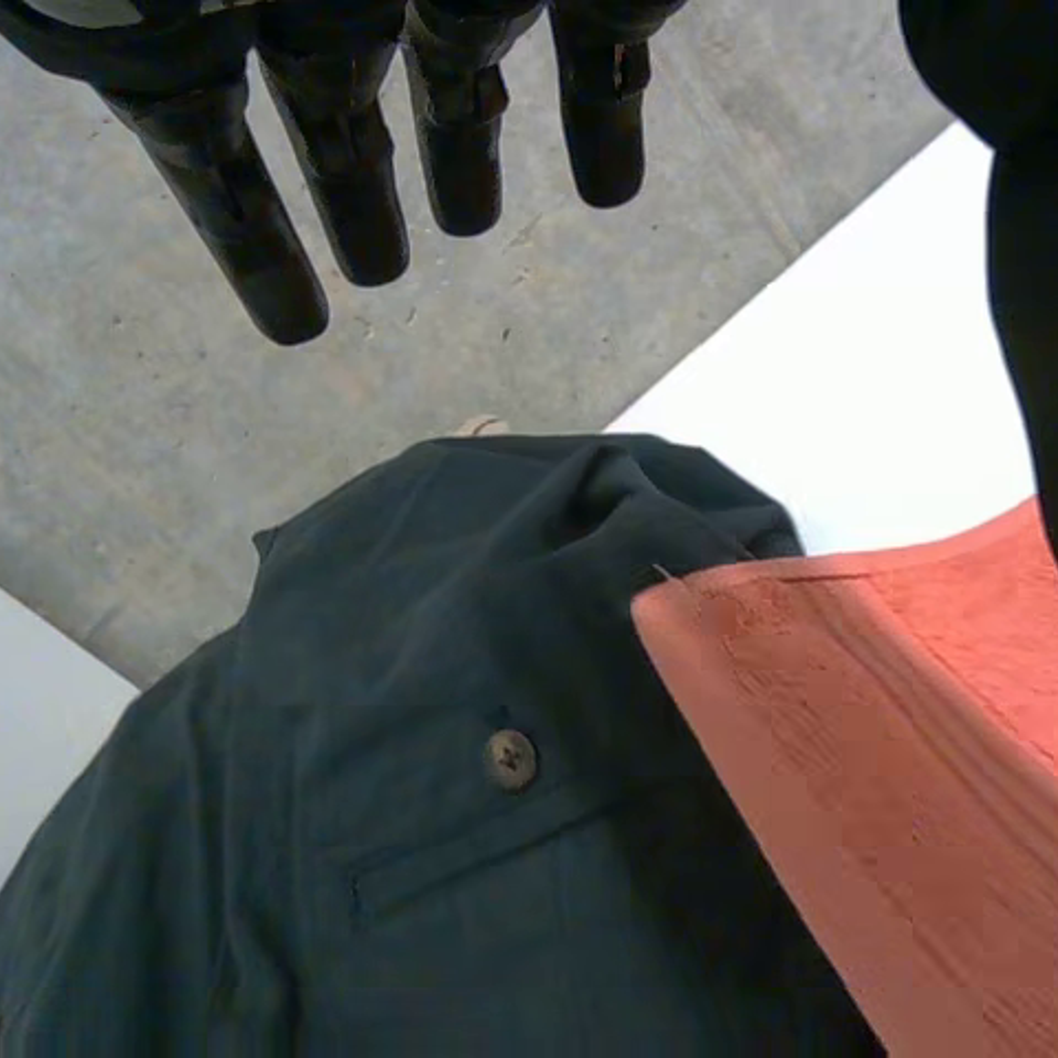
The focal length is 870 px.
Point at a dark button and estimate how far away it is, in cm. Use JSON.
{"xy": [510, 757], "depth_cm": 22.7}
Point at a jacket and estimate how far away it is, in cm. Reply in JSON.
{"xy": [258, 884], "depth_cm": 23.8}
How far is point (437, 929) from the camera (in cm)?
22.2
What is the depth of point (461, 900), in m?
0.222
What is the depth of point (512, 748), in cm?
22.7
